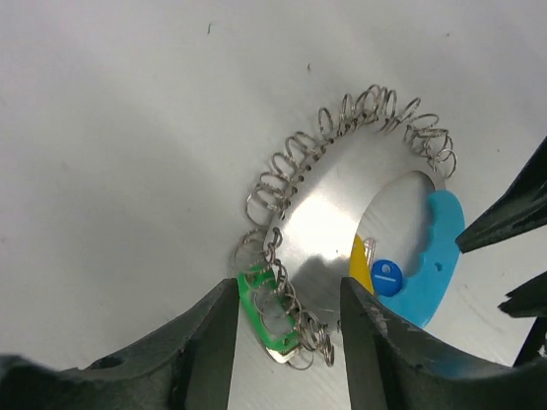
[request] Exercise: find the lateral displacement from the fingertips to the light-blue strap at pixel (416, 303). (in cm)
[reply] right by 7.7
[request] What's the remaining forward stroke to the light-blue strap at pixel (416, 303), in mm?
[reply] 36
